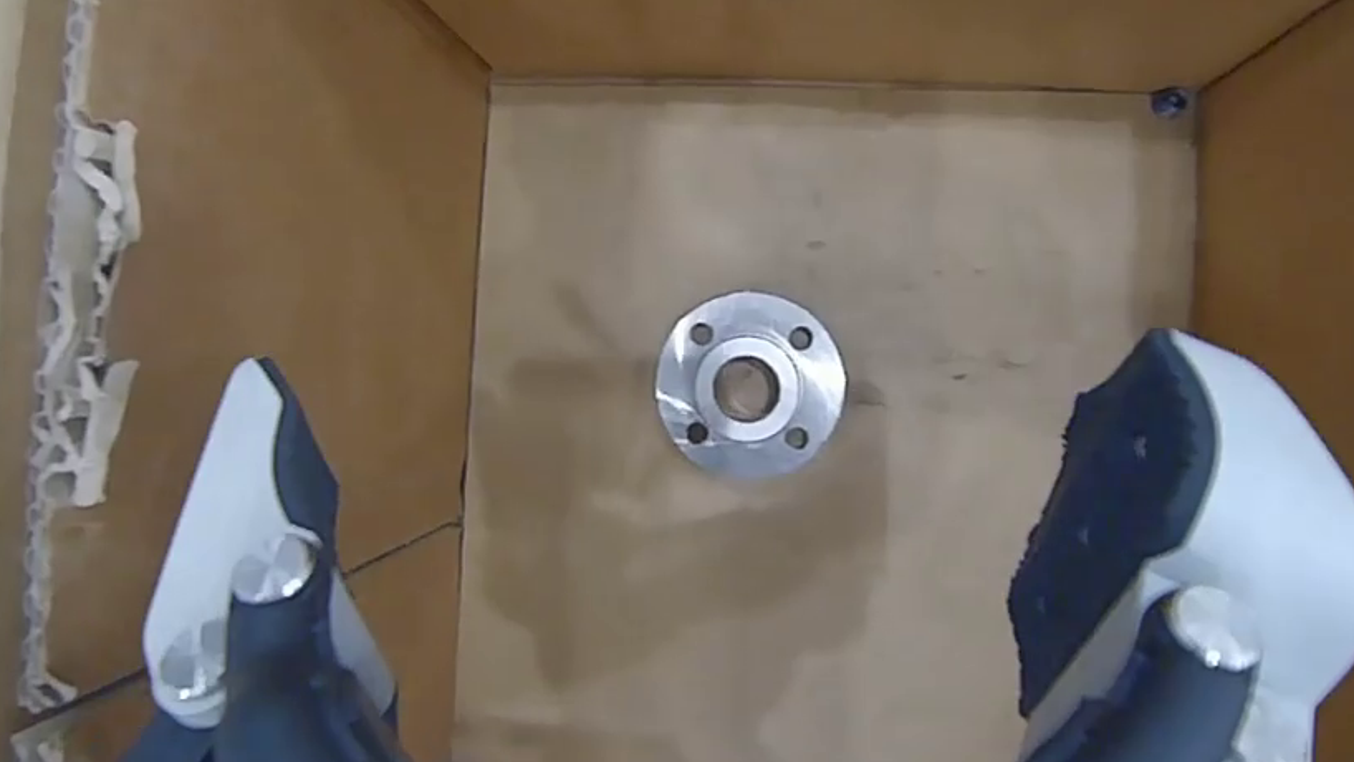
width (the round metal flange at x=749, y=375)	5.7 cm.
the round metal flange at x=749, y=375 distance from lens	24.4 cm.
